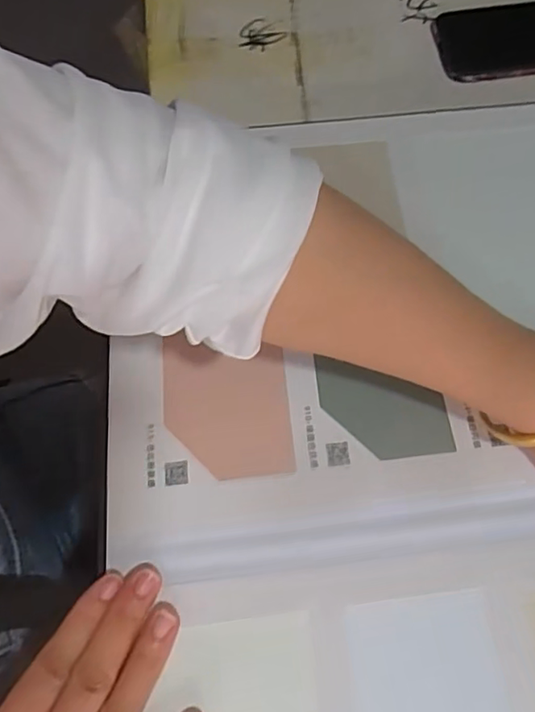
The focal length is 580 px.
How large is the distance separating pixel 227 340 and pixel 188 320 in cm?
2.0

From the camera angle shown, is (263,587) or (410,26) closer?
(263,587)

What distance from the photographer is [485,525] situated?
30.3cm

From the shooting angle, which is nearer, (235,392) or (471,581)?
(471,581)

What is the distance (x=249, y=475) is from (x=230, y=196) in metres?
0.168

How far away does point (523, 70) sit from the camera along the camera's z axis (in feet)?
1.503

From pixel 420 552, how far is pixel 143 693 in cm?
14.4

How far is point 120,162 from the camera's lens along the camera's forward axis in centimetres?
18.3

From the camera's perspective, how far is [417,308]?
0.765ft

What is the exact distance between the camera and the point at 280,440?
0.324 m

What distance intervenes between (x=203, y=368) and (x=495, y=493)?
0.566 ft

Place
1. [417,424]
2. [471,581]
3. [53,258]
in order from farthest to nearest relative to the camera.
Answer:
[417,424] > [471,581] > [53,258]

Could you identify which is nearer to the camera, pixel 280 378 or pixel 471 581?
pixel 471 581

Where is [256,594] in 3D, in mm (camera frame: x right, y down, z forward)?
(-5, 117, 298)

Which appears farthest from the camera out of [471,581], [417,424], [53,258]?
[417,424]

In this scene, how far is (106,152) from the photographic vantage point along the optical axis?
18.0cm

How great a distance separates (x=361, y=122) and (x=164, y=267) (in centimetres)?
25.8

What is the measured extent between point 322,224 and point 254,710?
22.4cm

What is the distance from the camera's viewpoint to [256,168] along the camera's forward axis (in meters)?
0.203

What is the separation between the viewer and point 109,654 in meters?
0.282

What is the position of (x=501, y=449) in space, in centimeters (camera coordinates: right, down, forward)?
(12.8, 5.1, 31.7)

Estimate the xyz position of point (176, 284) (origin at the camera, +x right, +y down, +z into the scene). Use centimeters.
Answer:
(-3.3, -2.6, 21.4)

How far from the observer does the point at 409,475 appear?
31.4cm
